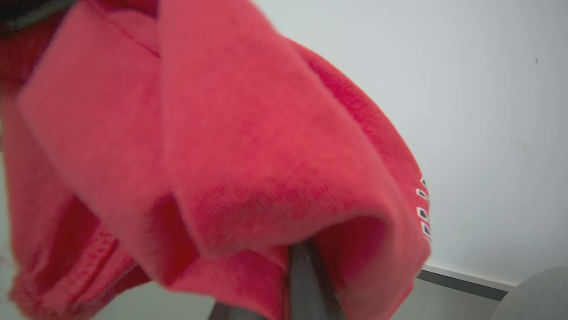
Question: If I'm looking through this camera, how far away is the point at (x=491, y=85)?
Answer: 39.9 cm

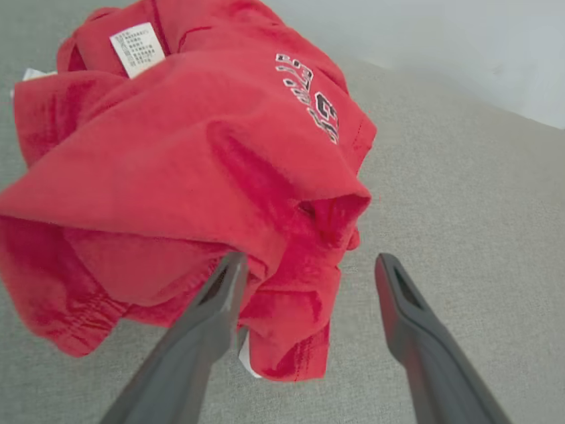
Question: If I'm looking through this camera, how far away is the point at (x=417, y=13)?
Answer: 53.6 cm

